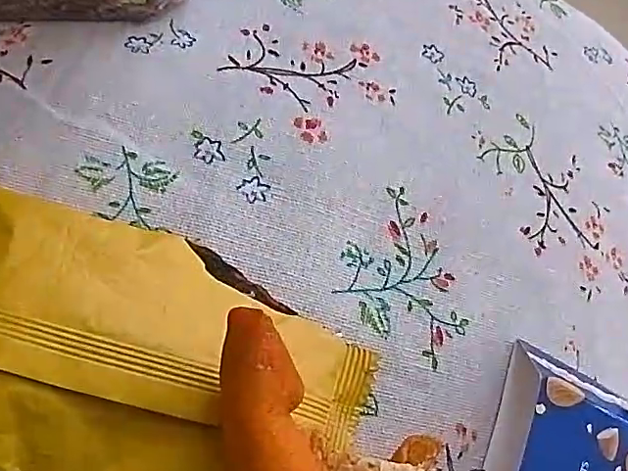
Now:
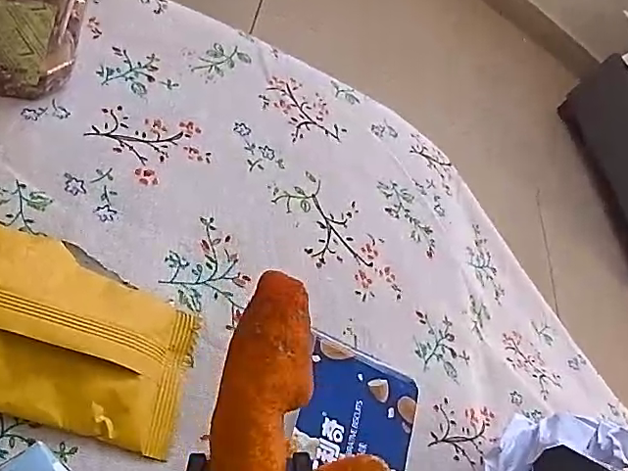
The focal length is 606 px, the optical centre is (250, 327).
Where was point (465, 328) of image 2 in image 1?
out of view
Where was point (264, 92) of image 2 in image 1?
[454, 1]
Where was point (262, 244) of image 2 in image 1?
[467, 223]
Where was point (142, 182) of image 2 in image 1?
[304, 138]
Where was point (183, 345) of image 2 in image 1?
[355, 391]
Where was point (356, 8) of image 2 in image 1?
out of view
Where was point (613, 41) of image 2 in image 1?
out of view
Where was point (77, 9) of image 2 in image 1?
out of view
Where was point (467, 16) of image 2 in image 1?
out of view
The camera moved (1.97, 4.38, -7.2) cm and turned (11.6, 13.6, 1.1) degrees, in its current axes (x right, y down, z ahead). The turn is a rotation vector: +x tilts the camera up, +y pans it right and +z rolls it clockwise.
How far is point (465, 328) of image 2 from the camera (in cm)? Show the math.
Same point in image 1: out of view, so can't triangulate
Depth by eye ~ 32.8 cm
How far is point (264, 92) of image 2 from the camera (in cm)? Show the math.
Same point in image 1: (454, 1)
Lens distortion: too large to triangulate
Depth by eye ~ 33.2 cm
